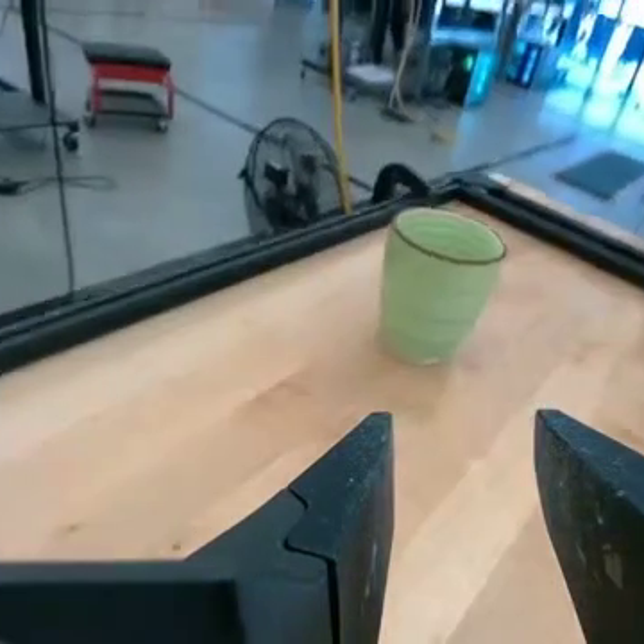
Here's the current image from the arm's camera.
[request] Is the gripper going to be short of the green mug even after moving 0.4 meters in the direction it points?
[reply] No
